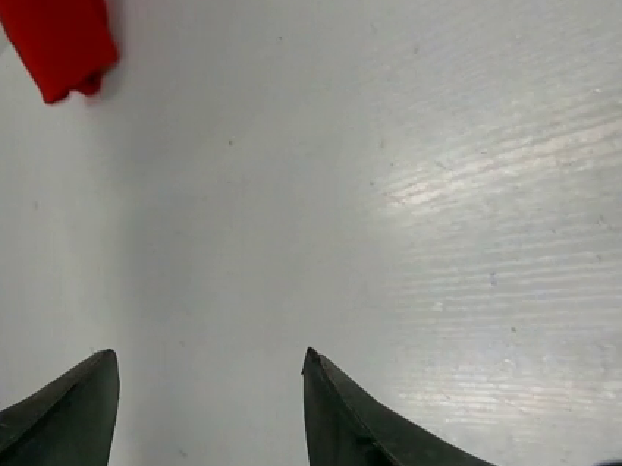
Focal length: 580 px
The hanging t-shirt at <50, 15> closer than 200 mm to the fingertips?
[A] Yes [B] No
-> B
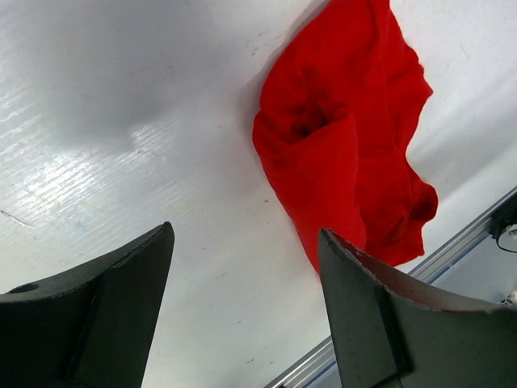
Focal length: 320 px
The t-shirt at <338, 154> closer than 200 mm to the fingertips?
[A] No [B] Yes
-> B
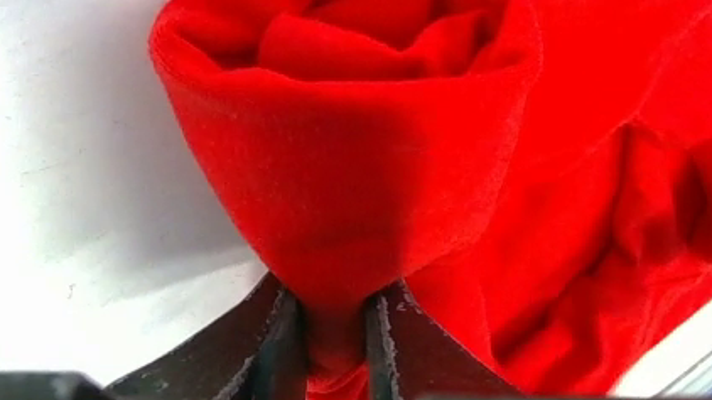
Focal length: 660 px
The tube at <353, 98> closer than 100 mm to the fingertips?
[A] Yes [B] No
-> A
